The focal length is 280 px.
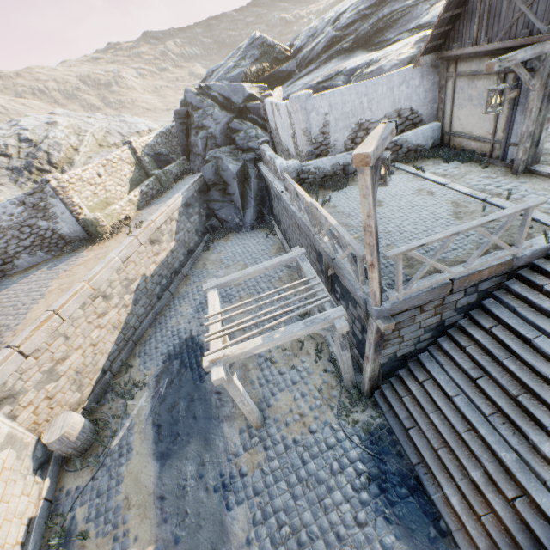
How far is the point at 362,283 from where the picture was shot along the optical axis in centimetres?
569

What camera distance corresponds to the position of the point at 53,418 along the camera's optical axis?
8.41 metres

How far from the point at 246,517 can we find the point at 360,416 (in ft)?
11.4

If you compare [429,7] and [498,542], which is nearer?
[498,542]

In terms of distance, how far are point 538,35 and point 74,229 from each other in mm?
17625

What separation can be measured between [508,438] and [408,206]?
19.2 ft

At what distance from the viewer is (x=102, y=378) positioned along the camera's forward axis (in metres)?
10.3

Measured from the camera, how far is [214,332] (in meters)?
6.50

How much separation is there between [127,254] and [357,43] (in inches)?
821

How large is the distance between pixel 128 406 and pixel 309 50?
25740 millimetres

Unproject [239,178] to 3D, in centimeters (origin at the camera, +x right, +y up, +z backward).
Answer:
(-218, 590, -1678)

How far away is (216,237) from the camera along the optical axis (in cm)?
1748

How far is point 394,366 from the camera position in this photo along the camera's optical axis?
6.82m

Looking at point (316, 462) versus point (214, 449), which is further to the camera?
point (214, 449)

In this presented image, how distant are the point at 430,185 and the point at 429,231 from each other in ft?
8.96

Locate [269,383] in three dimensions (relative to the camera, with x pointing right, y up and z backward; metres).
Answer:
(-0.17, -3.38, -8.55)

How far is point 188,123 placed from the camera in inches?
756

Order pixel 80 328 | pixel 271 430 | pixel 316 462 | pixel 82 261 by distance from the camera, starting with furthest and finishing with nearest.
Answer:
pixel 82 261 > pixel 80 328 > pixel 271 430 > pixel 316 462

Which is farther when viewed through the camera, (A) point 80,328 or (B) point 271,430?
(A) point 80,328

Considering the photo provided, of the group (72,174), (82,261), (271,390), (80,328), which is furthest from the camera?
(72,174)

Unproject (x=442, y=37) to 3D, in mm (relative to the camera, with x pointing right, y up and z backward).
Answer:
(5019, 7135, -8258)

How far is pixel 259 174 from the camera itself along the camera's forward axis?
17.0m

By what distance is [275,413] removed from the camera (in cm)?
775
